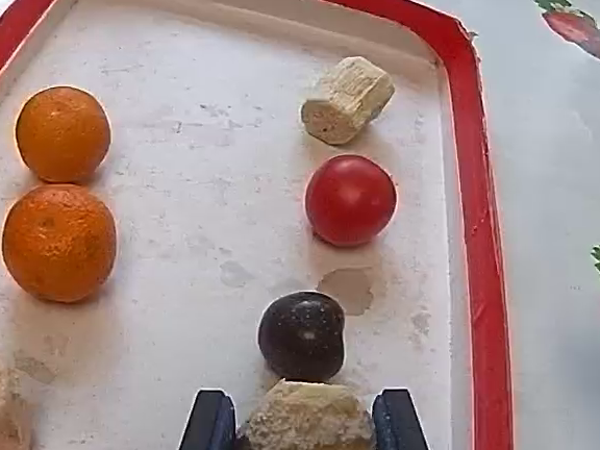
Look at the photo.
Which way would a fan aimed from the orange located at x=57, y=230 at the red tomato located at x=352, y=193 push the air, left or right as seen by the camera?
right
When passing the orange located at x=57, y=230 over to the red tomato located at x=352, y=193, does the object travel leftward in the photo?
no
